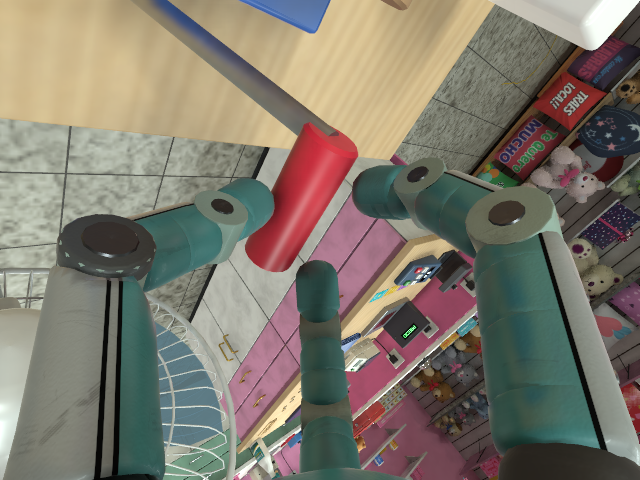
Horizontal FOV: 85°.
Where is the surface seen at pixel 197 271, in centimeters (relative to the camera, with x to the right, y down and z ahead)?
(-71.2, 18.3, 204.2)

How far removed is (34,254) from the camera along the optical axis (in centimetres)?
132.9

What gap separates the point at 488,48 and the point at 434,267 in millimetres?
1747

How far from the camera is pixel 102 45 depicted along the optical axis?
9.55 inches

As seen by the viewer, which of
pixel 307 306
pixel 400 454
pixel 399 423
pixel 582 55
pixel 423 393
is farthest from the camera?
pixel 423 393

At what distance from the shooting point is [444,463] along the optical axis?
14.190 feet

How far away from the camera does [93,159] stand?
3.965 ft

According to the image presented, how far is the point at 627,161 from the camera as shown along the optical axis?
315.7 centimetres

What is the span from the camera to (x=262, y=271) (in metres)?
1.695

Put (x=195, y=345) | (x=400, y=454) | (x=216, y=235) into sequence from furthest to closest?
(x=400, y=454) > (x=195, y=345) > (x=216, y=235)

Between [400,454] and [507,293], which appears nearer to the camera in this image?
[507,293]

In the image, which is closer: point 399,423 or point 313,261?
point 313,261

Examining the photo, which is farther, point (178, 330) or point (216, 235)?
point (178, 330)

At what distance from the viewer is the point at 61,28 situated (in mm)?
223

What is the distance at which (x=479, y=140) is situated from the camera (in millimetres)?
3274

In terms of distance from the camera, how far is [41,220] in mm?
1251

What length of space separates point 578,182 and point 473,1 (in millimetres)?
3259

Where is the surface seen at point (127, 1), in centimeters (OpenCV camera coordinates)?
(-12.8, -15.9, 23.4)

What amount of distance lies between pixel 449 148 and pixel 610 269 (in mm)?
1856

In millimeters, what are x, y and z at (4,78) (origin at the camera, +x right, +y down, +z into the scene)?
(-201, -103, 224)

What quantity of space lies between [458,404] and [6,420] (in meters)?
4.724

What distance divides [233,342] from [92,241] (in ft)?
6.558

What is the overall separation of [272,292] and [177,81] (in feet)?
4.679
